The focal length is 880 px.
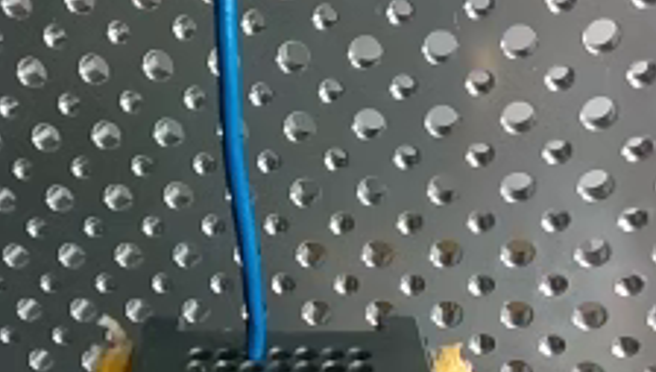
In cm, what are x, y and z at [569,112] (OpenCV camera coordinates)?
(6.4, -1.9, 24.2)

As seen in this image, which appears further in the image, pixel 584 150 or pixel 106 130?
pixel 106 130

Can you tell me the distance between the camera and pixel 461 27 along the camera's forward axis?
23.8cm

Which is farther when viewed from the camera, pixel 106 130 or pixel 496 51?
pixel 106 130

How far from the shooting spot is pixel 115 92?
0.851 ft

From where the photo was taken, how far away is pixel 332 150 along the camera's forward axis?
0.844ft

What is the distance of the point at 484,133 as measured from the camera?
0.247 metres

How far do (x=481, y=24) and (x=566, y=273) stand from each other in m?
0.075

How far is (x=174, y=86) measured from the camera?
25.6 cm

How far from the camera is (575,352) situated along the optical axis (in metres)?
0.266

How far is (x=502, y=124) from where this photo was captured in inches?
9.67

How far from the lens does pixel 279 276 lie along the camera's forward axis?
0.273 metres

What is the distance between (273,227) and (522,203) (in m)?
0.074

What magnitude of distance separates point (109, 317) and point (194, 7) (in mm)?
107

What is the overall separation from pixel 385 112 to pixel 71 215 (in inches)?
4.14

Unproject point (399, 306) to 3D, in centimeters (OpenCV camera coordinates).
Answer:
(2.2, 3.7, 26.9)

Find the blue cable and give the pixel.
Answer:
[235, 130]
